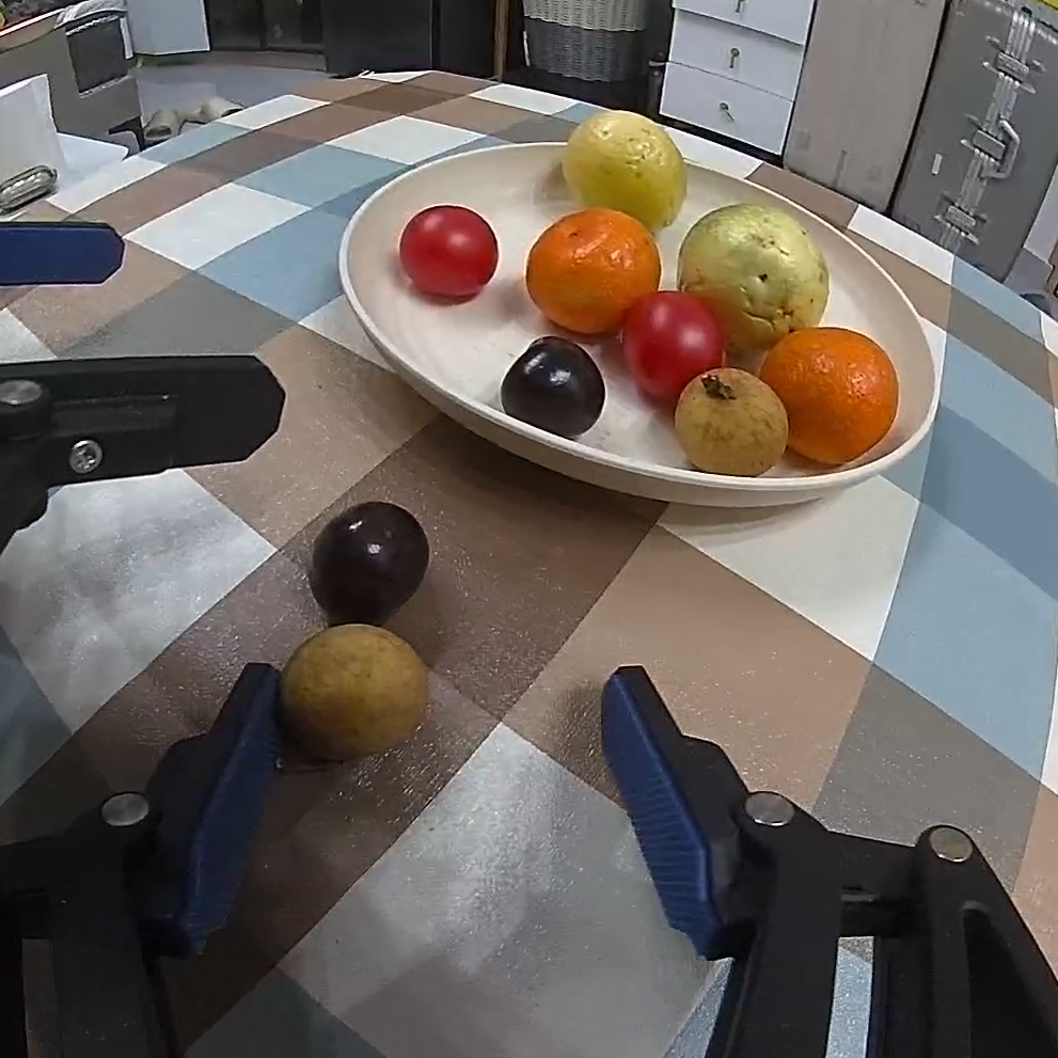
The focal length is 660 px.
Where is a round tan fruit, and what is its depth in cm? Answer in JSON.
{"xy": [357, 687], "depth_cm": 10.7}
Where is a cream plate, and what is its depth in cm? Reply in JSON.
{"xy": [452, 349], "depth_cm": 19.2}
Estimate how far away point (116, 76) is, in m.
1.30
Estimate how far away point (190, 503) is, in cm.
16.1
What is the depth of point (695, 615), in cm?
14.1
